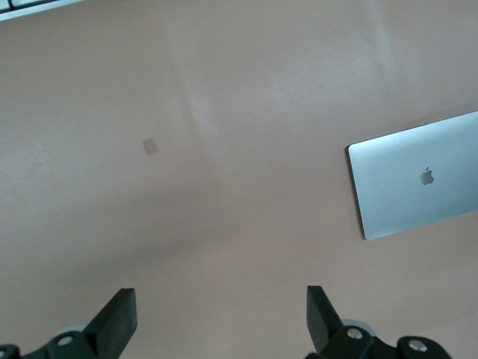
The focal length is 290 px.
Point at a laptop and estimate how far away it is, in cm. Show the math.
Pixel: (415, 175)
Edge pixels: (409, 129), (433, 221)
Size in the image = sqrt((433 - 409)**2 + (221 - 129)**2) = 95 px
Actual size ~ 20.9 cm
Distance from the camera = focal length * actual size / size in the image = 290 * 20.9 / 95 = 63.8 cm
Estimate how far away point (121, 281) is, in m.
0.605
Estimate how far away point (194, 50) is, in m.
0.542
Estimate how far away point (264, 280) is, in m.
0.626
